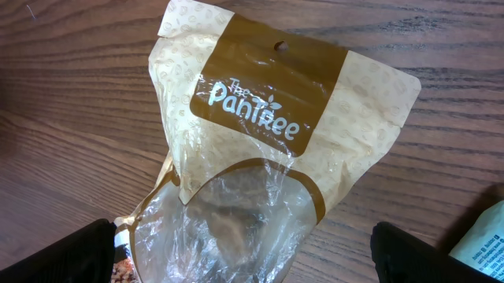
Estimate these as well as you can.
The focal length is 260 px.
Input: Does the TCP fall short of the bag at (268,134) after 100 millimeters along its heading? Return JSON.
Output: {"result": false}
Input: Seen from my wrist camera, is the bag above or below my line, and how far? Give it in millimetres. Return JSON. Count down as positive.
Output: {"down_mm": -15}
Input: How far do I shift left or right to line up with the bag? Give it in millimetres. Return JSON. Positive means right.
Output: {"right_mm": 10}
